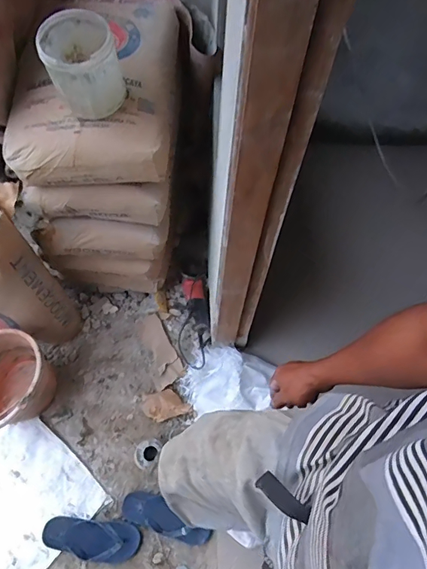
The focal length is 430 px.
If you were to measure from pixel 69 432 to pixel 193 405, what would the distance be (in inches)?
14.79

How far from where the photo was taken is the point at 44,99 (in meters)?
0.977

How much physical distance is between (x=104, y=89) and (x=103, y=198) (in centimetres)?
27.0

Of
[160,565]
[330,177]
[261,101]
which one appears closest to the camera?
[261,101]

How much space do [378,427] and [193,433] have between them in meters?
0.324

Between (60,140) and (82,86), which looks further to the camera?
(60,140)

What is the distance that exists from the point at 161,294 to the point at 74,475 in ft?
1.982

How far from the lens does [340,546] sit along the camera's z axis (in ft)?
1.256

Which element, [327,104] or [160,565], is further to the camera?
[327,104]

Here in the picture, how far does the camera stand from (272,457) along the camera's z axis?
1.894 feet

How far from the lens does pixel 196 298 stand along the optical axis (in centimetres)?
142.6

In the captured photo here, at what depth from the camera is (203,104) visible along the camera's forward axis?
4.327 feet

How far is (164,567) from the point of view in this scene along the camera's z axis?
3.852ft

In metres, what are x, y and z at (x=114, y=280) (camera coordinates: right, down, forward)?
(-0.317, -0.013, 1.396)

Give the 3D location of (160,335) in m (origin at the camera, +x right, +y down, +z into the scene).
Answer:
(-0.174, 0.168, 1.439)

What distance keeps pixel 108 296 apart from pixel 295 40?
1.186 meters

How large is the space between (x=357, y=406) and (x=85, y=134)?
2.492 feet

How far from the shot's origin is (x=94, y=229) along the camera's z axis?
3.764 ft

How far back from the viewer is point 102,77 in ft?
2.739

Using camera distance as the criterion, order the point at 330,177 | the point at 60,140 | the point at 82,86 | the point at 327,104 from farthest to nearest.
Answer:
the point at 330,177
the point at 327,104
the point at 60,140
the point at 82,86

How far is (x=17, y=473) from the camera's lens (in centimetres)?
125.1

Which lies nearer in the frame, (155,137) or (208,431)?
(208,431)

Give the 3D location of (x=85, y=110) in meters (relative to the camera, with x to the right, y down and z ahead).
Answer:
(-0.267, -0.364, 0.906)
